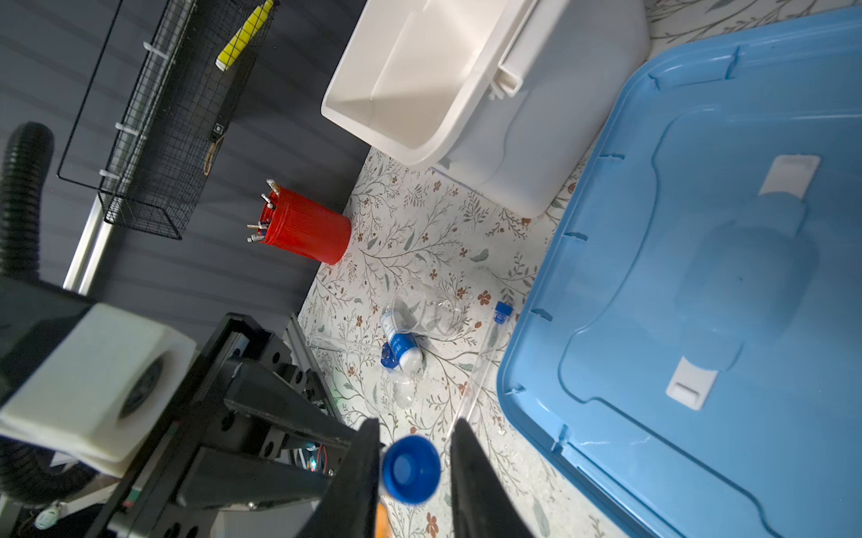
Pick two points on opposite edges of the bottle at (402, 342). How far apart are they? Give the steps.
Physical size ≈ 9.4 cm
Opposite edges: (385, 310), (418, 372)
Apparent size = √((418 - 385)² + (372 - 310)²) = 70 px
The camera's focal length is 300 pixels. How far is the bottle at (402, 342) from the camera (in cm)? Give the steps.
Distance = focal length · physical size / apparent size = 300 · 9.4 / 70 = 40.3 cm
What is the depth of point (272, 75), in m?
0.58
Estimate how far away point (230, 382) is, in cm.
14.4
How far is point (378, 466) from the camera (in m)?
0.08
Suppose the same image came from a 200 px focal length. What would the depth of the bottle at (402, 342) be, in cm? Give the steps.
Distance = focal length · physical size / apparent size = 200 · 9.4 / 70 = 26.9 cm
